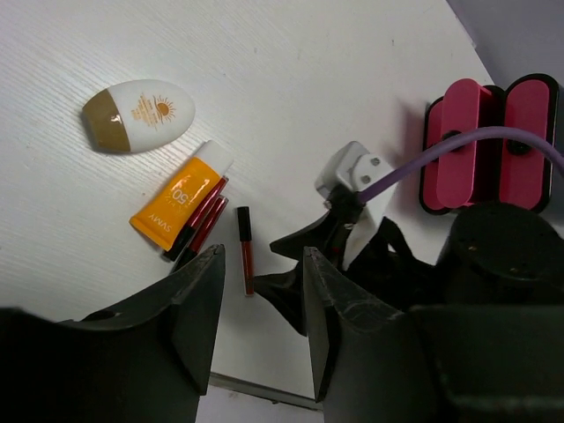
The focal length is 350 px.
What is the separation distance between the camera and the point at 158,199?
1.074 feet

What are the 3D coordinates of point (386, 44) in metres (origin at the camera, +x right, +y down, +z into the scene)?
(0.169, -0.259, 0.523)

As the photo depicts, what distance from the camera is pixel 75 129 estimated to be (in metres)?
0.30

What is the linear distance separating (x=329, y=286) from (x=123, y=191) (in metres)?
0.28

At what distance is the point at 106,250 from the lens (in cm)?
31.6

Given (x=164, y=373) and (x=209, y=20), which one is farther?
(x=209, y=20)

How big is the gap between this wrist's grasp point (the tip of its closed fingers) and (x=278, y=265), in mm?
280

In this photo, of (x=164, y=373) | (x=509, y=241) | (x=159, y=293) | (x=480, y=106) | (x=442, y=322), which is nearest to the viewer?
(x=442, y=322)

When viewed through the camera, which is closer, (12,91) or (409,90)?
(12,91)

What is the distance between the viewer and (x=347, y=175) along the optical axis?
0.710 feet

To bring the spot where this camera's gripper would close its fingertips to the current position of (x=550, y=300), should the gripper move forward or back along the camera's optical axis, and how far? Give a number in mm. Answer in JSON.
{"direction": "forward", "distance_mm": 29}

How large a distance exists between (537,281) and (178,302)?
181mm

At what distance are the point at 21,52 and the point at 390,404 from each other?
13.91 inches

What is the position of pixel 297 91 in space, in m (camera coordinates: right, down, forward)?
(0.028, -0.154, 0.432)

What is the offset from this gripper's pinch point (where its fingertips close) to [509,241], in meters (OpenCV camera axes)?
(0.135, -0.002, 0.040)

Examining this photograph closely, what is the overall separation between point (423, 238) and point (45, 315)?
547 mm

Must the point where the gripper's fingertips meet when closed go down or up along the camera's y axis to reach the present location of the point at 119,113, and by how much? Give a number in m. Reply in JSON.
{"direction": "up", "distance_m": 0.103}

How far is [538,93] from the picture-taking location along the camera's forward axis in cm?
45.3

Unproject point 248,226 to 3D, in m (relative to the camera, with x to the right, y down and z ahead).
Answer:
(-0.029, 0.012, 0.386)

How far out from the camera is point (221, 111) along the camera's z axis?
375 millimetres

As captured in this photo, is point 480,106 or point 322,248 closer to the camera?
point 322,248

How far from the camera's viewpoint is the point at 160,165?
0.34 meters

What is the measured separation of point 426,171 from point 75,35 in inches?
20.12

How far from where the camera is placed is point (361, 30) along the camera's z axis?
1.612 feet

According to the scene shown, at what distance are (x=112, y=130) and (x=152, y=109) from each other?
0.130 ft

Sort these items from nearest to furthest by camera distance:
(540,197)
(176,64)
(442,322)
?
(442,322) < (176,64) < (540,197)

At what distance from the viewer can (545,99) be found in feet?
1.47
